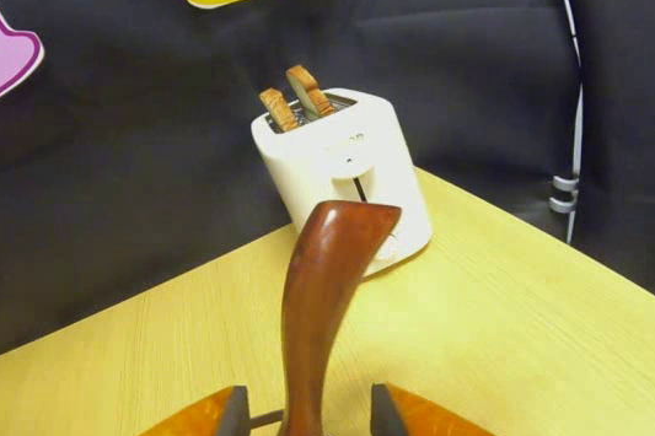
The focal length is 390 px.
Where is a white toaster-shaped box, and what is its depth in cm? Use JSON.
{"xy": [336, 160], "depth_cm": 29.0}
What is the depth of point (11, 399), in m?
0.374
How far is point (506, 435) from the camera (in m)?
0.182
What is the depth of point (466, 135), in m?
0.469
